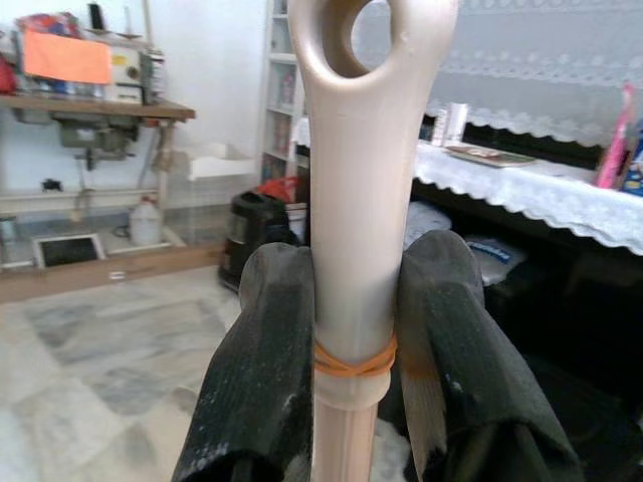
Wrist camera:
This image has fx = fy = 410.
Which is farther from the spot the photo was taken from, the point at (x=512, y=348) or the point at (x=366, y=294)?
the point at (x=366, y=294)
Which has the lower depth value, the point at (x=357, y=340) or the point at (x=114, y=463)?
the point at (x=357, y=340)
I want to know how far the point at (x=495, y=209) is from the point at (x=392, y=270). (in centimetres) Roughly is fine.
about 113 cm
Pick the farther one: the point at (x=495, y=209) or the point at (x=392, y=270).
the point at (x=495, y=209)
depth from camera for the point at (x=600, y=140)
(in centimetres) Roughly is fine.
about 115 cm
Checking: how far is the point at (x=600, y=140) from the point at (x=114, y=463) (centimetres)? Roughly is fine.
about 151 cm
